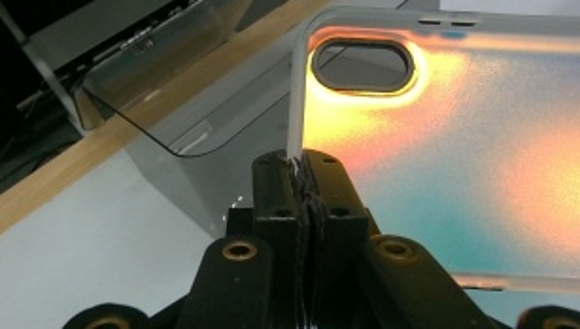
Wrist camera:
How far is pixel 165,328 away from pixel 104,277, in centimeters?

It's about 26.2 centimeters.

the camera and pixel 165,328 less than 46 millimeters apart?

no

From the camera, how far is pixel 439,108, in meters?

0.103 meters, roughly.

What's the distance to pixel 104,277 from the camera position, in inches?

Approximately 11.3 inches.

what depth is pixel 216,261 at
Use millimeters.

It's about 68 millimeters away.

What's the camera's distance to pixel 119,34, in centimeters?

Roughly 173.8 centimeters from the viewpoint.

